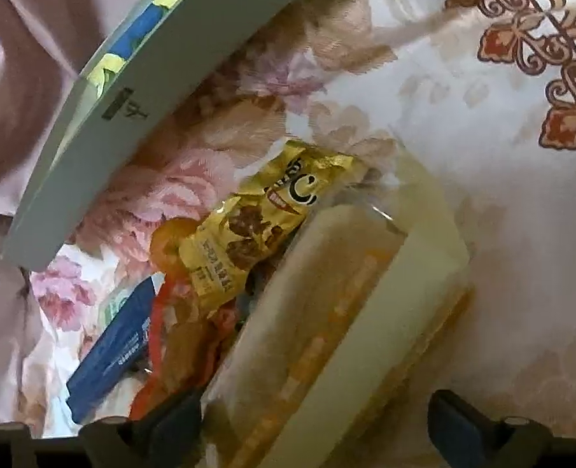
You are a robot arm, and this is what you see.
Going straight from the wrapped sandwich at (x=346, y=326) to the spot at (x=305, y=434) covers 3 cm.
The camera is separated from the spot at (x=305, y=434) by 11 cm.
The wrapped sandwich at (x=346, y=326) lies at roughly 11 cm from the camera.
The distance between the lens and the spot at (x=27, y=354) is 44 cm.
